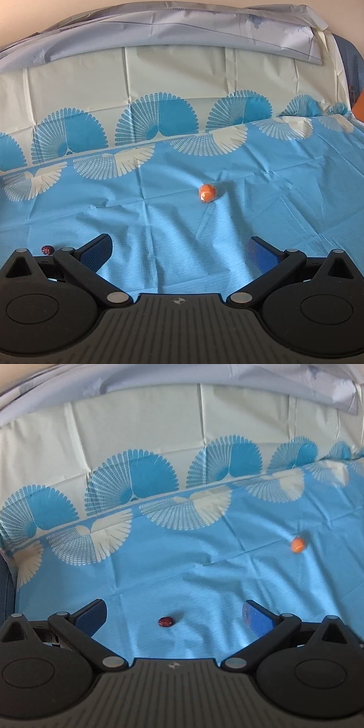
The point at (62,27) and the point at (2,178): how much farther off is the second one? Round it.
about 0.09 m

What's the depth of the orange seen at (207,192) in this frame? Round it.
about 0.44 m

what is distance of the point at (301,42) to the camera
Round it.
about 0.59 m

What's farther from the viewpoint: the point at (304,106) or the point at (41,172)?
the point at (304,106)

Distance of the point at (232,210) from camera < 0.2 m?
no

